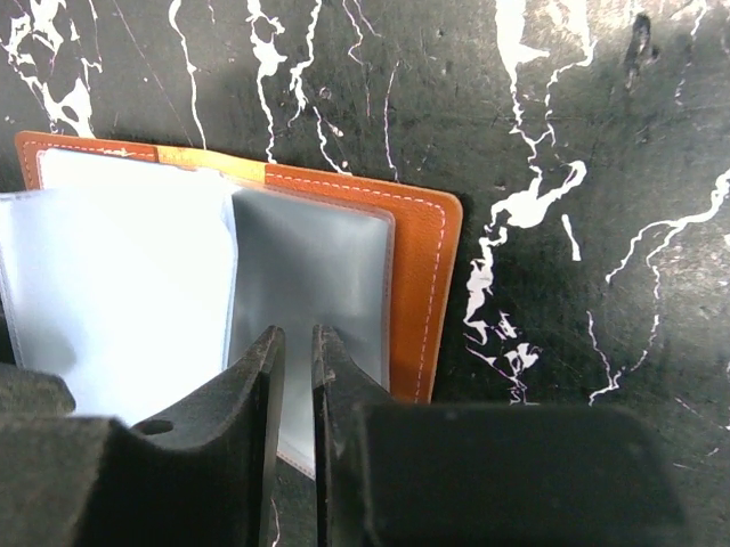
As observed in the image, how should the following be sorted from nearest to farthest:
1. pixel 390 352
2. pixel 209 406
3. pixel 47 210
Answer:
pixel 209 406
pixel 47 210
pixel 390 352

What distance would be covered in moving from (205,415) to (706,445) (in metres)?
0.12

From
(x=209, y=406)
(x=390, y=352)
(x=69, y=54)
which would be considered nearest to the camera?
(x=209, y=406)

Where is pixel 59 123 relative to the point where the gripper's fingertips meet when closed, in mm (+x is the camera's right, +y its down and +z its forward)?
(-97, -77, 33)

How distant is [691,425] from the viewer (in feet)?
0.40

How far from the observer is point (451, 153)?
0.12m

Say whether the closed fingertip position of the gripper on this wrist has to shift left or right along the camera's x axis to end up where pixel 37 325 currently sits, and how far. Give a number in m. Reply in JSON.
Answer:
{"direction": "left", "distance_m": 0.066}

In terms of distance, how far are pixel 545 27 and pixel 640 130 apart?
2.9 cm

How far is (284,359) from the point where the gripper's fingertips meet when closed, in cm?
0.9

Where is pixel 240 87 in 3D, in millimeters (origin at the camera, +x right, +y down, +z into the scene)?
(-37, -55, 143)

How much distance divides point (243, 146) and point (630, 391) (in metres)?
0.12

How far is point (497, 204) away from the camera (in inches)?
4.86

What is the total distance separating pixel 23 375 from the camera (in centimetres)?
11.6

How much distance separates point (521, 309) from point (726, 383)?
0.147 ft

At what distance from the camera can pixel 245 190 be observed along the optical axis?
14.7 centimetres

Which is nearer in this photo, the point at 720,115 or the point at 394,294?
the point at 720,115

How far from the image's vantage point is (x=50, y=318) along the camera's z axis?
0.409ft

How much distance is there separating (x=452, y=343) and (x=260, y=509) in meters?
0.07

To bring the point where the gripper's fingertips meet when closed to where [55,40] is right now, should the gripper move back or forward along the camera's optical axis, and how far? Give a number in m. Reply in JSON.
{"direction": "forward", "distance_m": 0.021}

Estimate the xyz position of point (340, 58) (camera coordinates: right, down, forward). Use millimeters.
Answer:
(-7, -56, 128)

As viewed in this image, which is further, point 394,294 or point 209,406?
point 394,294

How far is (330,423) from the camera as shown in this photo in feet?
0.27

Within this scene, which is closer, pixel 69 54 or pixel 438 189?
pixel 438 189

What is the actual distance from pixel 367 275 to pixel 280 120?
2.02 inches

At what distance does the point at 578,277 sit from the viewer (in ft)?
0.40

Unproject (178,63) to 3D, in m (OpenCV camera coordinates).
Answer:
(-0.058, -0.066, 0.150)

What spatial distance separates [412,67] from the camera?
0.398ft
